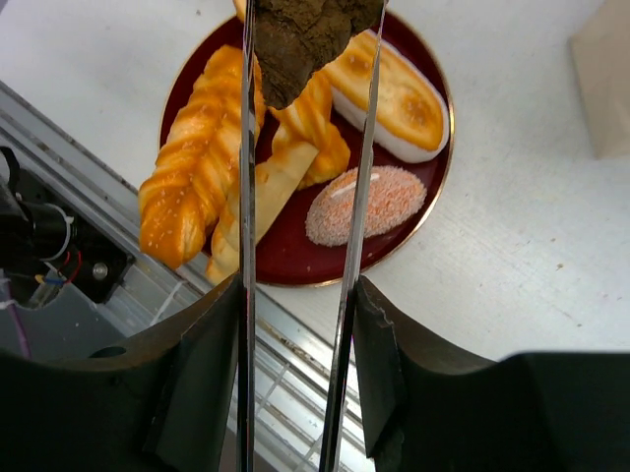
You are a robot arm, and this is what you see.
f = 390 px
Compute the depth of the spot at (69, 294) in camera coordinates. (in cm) Close to 45.2 cm.
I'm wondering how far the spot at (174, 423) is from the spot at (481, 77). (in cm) Roughly 40.7 cm in a straight line.
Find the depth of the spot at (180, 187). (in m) Close to 0.374 m.
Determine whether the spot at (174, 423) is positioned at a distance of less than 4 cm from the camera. no
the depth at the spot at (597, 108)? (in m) The camera is 0.339 m from the spot at (597, 108).
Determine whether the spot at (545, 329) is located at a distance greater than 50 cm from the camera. no
